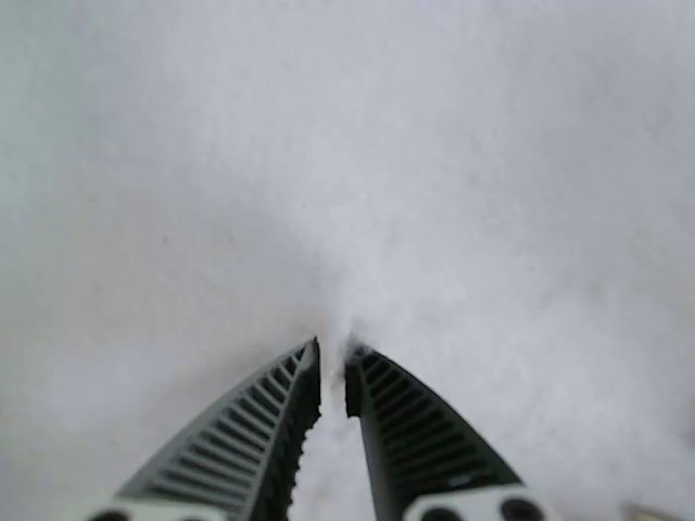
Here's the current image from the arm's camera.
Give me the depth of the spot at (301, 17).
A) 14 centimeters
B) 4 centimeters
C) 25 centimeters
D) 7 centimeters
A)
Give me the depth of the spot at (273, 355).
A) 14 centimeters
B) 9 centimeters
A)
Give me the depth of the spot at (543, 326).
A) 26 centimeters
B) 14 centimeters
B)
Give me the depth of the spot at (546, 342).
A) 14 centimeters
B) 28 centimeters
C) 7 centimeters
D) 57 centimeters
A)
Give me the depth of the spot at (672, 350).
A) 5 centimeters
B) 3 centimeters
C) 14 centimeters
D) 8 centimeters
C)
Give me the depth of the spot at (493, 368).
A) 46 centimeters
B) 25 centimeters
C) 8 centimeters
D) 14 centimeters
D)
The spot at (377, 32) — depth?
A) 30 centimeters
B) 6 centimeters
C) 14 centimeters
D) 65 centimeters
C)
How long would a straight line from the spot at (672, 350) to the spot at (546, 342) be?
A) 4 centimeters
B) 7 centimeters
A)
